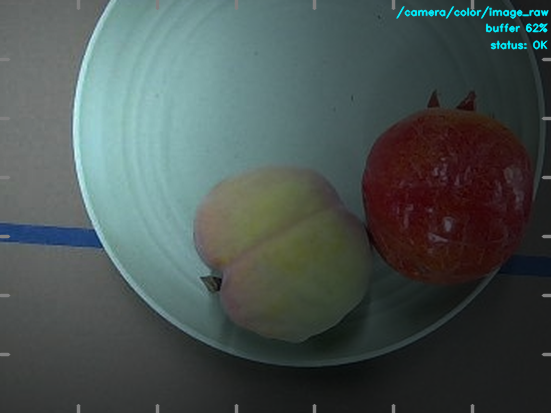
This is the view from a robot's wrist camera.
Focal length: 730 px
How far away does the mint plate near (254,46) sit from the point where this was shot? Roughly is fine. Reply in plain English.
Roughly 38 cm from the viewpoint.
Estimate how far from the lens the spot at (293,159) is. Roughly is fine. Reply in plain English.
About 38 cm from the camera.
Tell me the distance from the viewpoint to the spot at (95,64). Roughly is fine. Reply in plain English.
About 37 cm.
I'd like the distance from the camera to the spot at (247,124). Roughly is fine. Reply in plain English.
It's about 38 cm away.
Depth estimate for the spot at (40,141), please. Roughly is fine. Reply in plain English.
It's roughly 41 cm from the lens.
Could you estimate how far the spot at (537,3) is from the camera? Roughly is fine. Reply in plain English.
Roughly 36 cm.
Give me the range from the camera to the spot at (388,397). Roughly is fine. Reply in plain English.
The camera is 38 cm from the spot at (388,397).
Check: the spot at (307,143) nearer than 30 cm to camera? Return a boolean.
false
